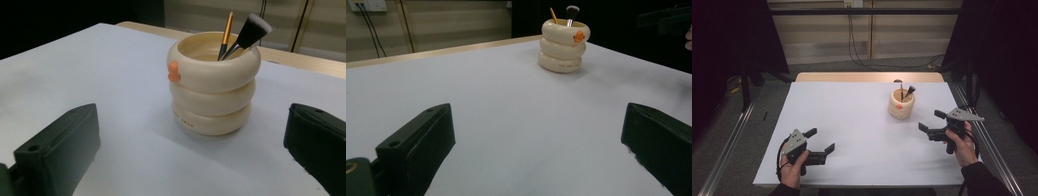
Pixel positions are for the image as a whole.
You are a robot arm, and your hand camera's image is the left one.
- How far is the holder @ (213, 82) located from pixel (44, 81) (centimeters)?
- approx. 34.7 centimeters
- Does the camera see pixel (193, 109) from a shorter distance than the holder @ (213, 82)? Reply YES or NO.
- NO
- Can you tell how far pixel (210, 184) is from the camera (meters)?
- approx. 0.191 meters
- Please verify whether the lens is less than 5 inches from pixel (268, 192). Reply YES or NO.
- NO
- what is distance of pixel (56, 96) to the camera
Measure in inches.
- approx. 13.2 inches
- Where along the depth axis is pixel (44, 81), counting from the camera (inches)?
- approx. 14.9 inches
